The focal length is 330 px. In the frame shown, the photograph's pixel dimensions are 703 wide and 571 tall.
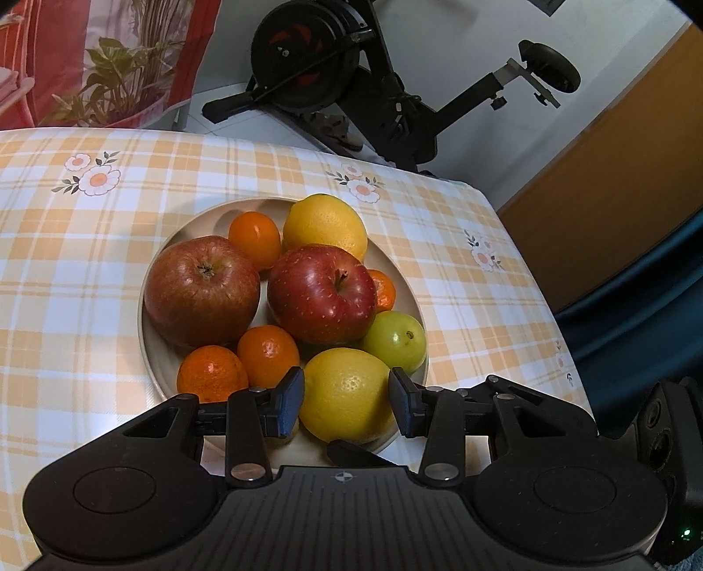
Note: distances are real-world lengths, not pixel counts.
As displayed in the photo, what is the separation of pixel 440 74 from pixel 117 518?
1392 millimetres

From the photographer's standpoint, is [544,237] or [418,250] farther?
[544,237]

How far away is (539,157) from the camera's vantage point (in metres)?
1.033

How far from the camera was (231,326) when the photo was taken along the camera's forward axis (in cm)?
16.2

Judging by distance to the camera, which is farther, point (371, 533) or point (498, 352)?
point (498, 352)

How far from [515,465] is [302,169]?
12.90 inches

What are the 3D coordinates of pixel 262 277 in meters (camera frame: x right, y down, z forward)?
(-0.058, -0.014, 0.229)

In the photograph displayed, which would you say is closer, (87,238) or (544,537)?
(544,537)

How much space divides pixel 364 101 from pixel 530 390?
1.105 meters

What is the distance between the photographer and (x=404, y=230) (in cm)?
34.3

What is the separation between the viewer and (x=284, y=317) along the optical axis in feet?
0.594

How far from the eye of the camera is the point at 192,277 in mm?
148

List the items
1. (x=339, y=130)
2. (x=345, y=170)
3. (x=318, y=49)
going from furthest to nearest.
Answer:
(x=339, y=130)
(x=318, y=49)
(x=345, y=170)

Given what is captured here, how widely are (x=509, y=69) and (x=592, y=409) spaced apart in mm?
913

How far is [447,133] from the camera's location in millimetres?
1163

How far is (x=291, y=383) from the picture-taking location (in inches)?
4.91

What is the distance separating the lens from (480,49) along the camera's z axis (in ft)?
2.866

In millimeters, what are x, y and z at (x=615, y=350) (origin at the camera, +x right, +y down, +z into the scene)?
(561, 109, 499)

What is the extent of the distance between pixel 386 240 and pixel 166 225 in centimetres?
20.4

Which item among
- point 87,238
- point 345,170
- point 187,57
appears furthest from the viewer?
point 187,57

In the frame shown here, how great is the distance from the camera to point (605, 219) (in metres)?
0.562

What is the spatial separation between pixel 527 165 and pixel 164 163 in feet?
4.212

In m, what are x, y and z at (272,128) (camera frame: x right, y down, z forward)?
(-0.285, -0.673, 1.160)
